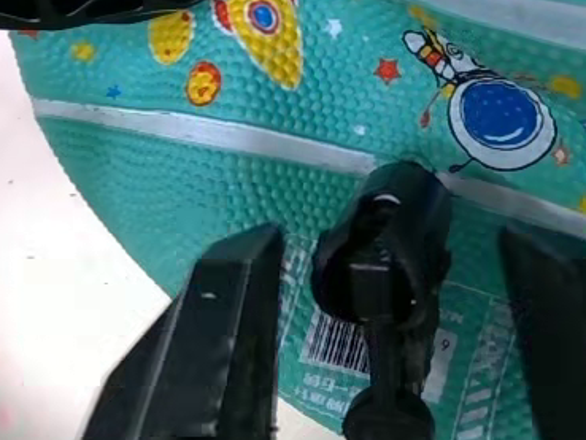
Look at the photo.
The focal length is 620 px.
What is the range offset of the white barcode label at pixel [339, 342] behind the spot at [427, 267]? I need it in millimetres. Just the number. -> 37
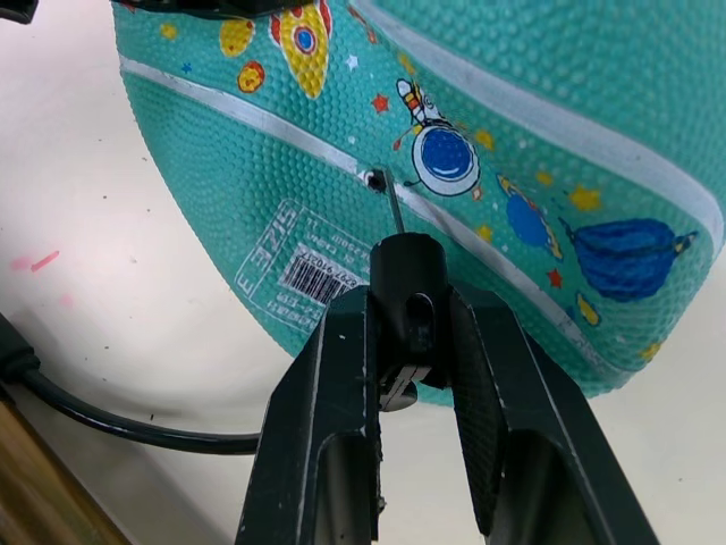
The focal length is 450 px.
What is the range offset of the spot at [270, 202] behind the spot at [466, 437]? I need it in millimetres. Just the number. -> 54
